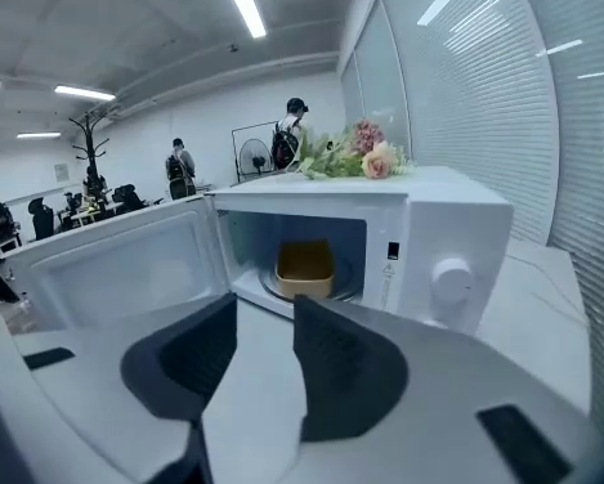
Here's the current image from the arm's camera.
Next, the distance between the microwave located at (424, 218) and point (213, 103). Round it.
They're about 4.8 meters apart.
Give an estimate of the distance between point (294, 34) and point (313, 49). Round it.
Straight line: 0.5 meters.
What's the range from the camera to the microwave located at (424, 218)? Round it.
Somewhere near 0.2 meters.
camera to point (124, 151) distance pls
Round it.
Somewhere near 3.6 meters.
Distance of point (124, 151) relative to point (159, 259)? Round it.
Close to 6.1 meters.
Depth reading at point (294, 34)? Round it.
2.4 meters from the camera.
